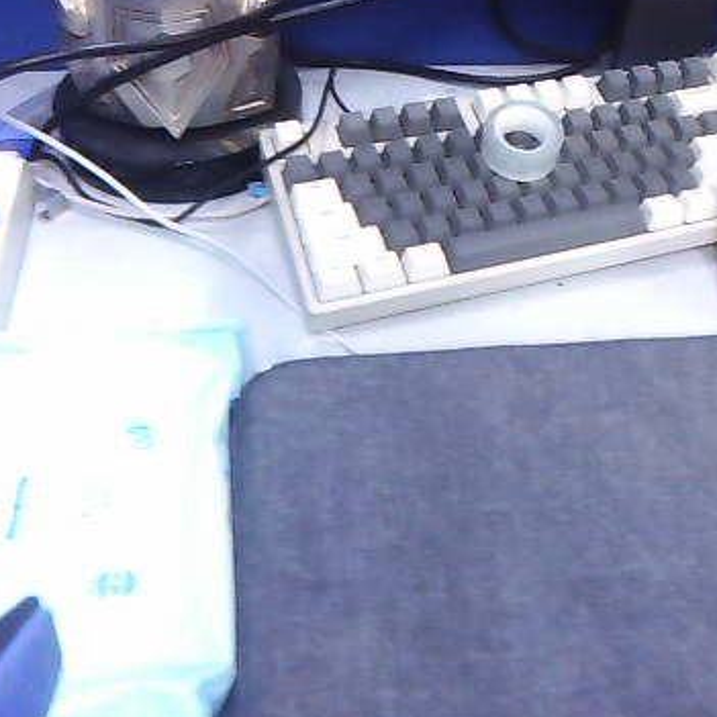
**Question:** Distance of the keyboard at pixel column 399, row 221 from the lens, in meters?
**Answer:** around 0.50 m

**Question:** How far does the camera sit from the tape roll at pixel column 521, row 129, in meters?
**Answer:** around 0.54 m

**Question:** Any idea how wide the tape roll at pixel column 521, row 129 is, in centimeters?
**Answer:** around 5 cm

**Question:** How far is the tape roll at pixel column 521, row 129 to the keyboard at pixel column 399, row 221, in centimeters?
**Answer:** around 9 cm

